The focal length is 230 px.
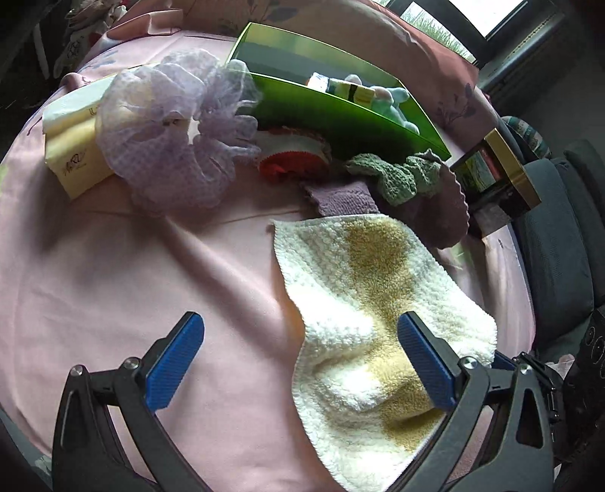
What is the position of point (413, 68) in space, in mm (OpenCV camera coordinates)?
(286, -467, 418)

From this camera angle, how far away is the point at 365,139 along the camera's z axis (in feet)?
0.699

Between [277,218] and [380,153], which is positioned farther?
[380,153]

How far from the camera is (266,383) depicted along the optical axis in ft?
0.398

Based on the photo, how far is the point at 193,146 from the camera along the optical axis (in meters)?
0.123

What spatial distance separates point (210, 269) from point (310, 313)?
68 millimetres

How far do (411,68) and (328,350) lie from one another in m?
0.659

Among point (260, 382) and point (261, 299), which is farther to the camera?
point (261, 299)

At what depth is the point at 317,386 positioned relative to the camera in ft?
0.416

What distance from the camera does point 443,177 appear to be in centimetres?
20.6

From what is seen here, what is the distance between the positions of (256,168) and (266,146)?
0.087 ft

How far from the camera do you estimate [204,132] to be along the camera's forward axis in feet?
0.419

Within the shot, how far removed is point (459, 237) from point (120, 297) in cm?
33.4

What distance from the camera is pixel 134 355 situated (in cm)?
9.6

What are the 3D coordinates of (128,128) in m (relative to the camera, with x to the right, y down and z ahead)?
(-0.101, -0.069, 0.092)

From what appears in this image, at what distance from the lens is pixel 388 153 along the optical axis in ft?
0.762

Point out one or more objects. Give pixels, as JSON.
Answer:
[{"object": "mesh puff", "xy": [174, 128]}]

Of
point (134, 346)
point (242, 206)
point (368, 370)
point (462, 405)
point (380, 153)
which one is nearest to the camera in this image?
point (462, 405)
